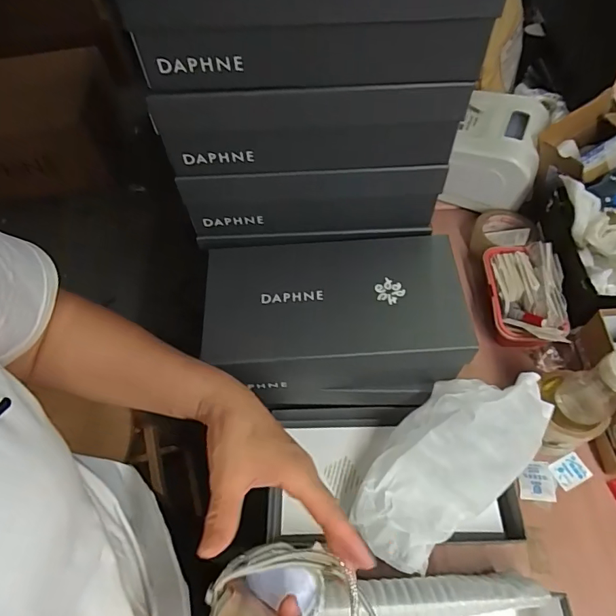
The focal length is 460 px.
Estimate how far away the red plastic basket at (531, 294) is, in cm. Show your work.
Edge pixels: (520, 245), (533, 346)
True size ≈ 15.2 cm
Size in the image = √((533 − 520)² + (346 − 245)²) = 102 px
Depth = focal length × true size ÷ size in the image = 460 × 15.2 ÷ 102 = 68.5 cm
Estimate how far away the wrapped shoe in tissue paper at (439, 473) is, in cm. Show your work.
Edge pixels: (537, 373), (373, 554)
True size ≈ 27.7 cm
Size in the image = √((537 − 373)² + (554 − 373)²) = 244 px
Depth = focal length × true size ÷ size in the image = 460 × 27.7 ÷ 244 = 52.2 cm
